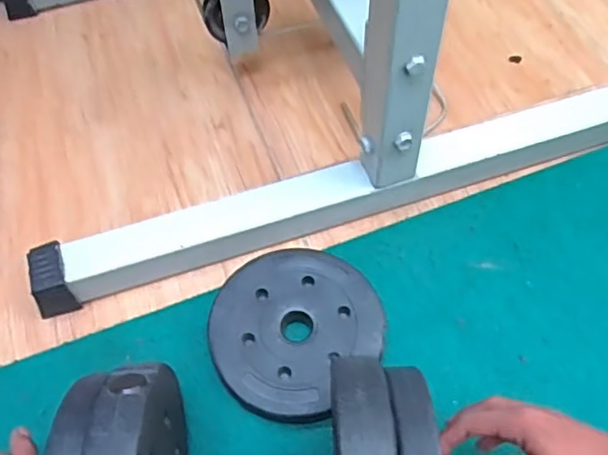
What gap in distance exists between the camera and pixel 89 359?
24.00 inches

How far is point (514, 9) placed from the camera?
91.6 centimetres

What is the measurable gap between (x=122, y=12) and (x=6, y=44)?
0.181 m

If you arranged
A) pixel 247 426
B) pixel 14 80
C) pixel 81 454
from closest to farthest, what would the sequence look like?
1. pixel 81 454
2. pixel 247 426
3. pixel 14 80

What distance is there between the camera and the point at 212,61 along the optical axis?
87.1 cm

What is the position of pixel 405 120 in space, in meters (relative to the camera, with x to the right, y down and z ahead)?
(0.099, -0.104, 0.586)

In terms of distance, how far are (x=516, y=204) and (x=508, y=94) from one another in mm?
193

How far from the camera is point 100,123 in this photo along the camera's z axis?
0.811 meters

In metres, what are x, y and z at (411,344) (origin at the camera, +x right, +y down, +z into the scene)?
(0.109, 0.119, 0.606)

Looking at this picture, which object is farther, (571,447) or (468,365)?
(468,365)

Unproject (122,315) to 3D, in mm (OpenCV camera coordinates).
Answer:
(-197, 96, 651)

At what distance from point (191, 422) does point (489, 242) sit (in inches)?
14.55

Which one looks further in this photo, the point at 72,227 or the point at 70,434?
the point at 72,227

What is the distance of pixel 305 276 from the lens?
2.033 feet

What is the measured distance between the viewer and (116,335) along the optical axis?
2.059ft

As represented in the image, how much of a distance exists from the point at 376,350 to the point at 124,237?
31.0cm

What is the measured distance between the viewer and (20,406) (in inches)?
22.89

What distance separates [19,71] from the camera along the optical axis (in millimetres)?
881

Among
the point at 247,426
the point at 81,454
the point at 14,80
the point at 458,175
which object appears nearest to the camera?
the point at 81,454

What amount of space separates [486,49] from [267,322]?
0.536 meters

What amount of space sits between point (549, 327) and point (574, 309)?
3.7 cm

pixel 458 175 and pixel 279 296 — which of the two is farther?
pixel 458 175

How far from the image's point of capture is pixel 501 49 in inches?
34.01
